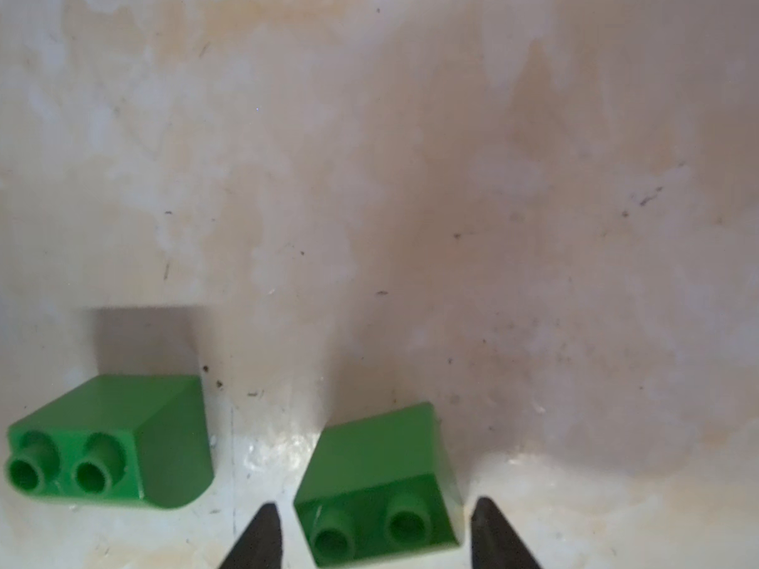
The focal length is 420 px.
What would it take, sideways and vertically, for the arm to point at the small green plastic brick at <115, 445>? I need it in centimeters.
Left 5.6 centimeters, up 1.9 centimeters
how far till the fingertips are even with the small green plastic brick at <115, 445>
I need it in centimeters.
0.5 centimeters
